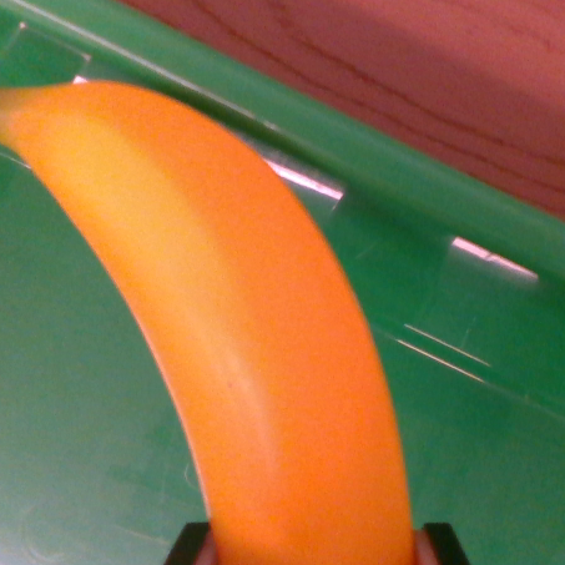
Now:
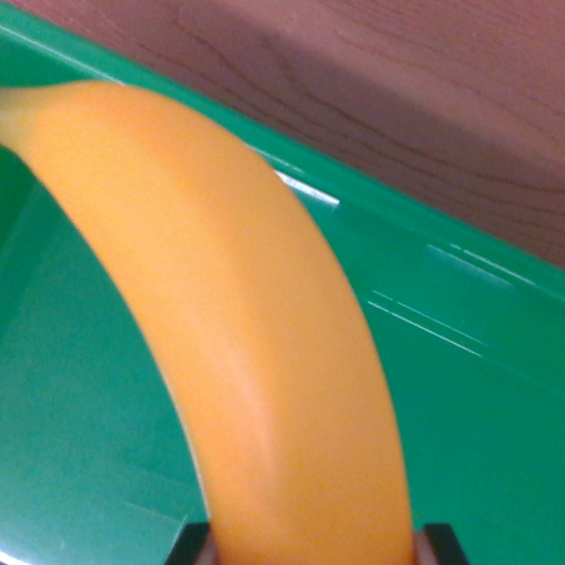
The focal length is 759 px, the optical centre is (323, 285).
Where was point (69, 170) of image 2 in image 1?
moved
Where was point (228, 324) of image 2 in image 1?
moved
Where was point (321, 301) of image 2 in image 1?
moved
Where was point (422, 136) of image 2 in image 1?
[468, 104]
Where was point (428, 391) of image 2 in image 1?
[478, 464]
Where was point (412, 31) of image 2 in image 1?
out of view
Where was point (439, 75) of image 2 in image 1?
[492, 19]
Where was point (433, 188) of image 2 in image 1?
[483, 178]
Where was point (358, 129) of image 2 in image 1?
[379, 93]
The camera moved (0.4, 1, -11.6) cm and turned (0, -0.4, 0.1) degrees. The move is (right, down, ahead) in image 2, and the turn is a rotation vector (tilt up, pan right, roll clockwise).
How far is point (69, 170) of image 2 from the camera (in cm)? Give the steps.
In image 1: it moved, so can't triangulate
Depth by eye ≈ 13.3 cm
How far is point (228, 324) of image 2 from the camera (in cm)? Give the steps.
In image 1: it moved, so can't triangulate
Depth by eye ≈ 12.1 cm
